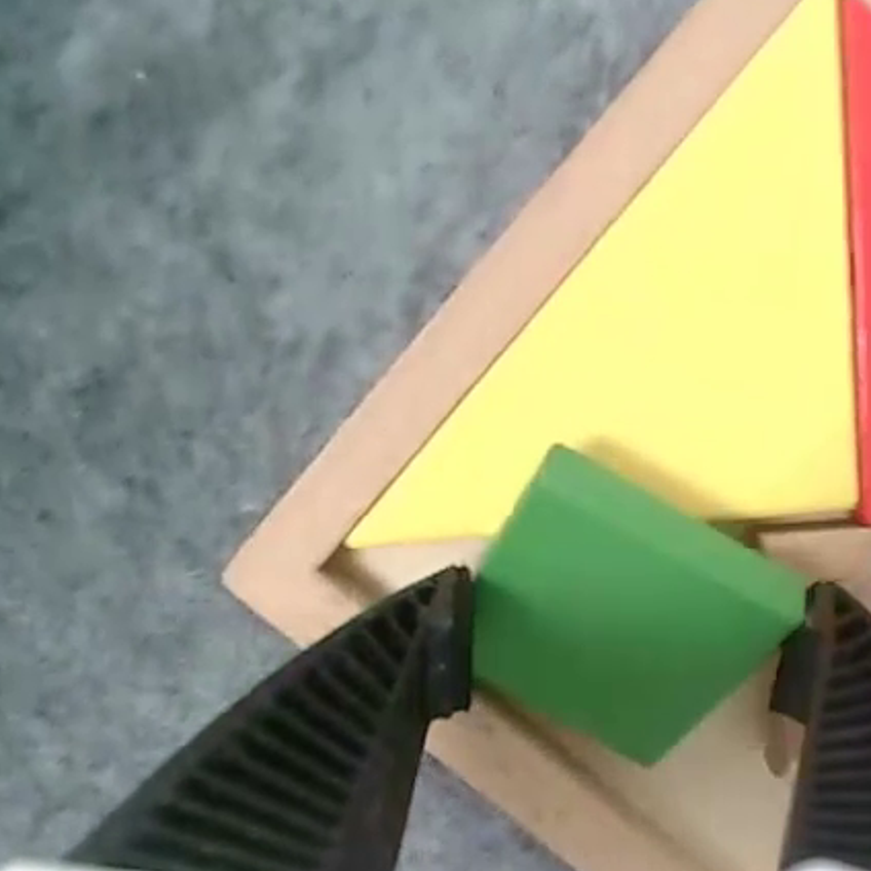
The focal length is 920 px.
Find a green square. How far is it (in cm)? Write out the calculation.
Location: (625, 615)
Opposite edges: (492, 546), (740, 683)
Span in pixels = sqrt((740 - 492)^2 + (683 - 546)^2) = 283 px
Real span ≈ 3.5 cm
Distance = focal length * real span / span in pixels = 920 * 3.5 / 283 = 11.4 cm
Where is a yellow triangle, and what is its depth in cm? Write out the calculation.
Location: (689, 356)
Opposite edges: (583, 257), (856, 488)
Span in pixels = sqrt((856 - 583)^2 + (488 - 257)^2) = 358 px
Real span ≈ 4.6 cm
Distance = focal length * real span / span in pixels = 920 * 4.6 / 358 = 11.8 cm
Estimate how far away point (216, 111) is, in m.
0.119
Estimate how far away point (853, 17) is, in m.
0.113
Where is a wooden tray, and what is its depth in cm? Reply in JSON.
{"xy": [674, 839], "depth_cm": 13.3}
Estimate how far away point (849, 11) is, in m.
0.112
